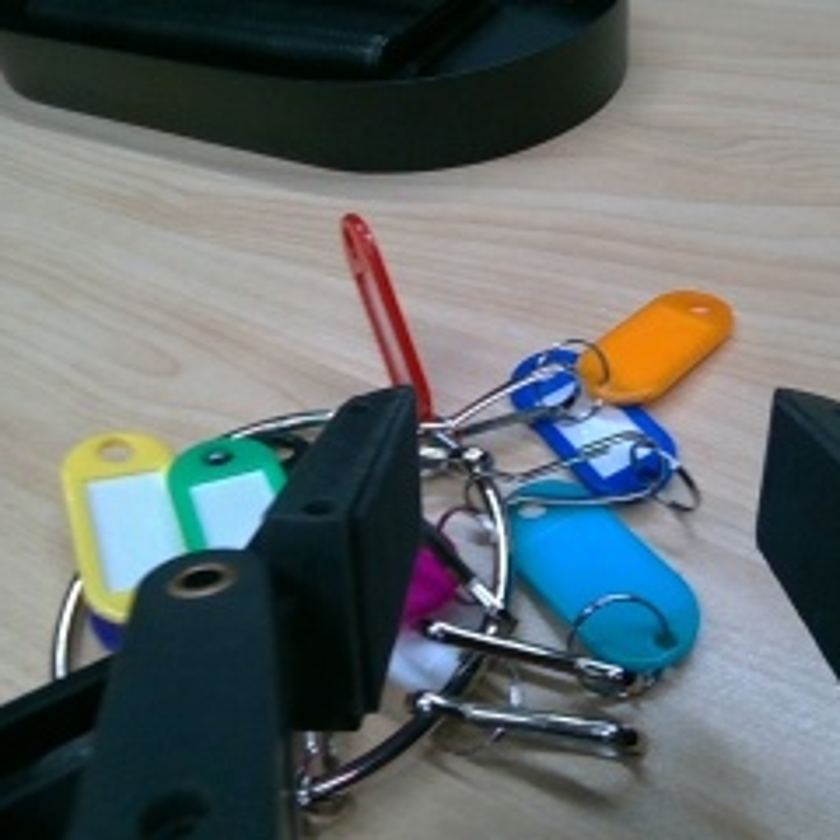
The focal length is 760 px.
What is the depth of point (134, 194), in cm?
25.5
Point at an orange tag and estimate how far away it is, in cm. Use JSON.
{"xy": [652, 348], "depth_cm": 17.7}
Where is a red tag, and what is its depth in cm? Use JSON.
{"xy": [365, 257], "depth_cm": 15.8}
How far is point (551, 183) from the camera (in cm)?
23.9
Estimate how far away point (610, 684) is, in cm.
12.5
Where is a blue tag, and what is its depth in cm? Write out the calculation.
Location: (607, 586)
Edges: (525, 506), (679, 659)
Apparent size = sqrt((679 - 525)^2 + (659 - 506)^2) = 217 px
Actual size ≈ 4.1 cm
Depth = focal length * actual size / apparent size = 760 * 4.1 / 217 = 14.4 cm
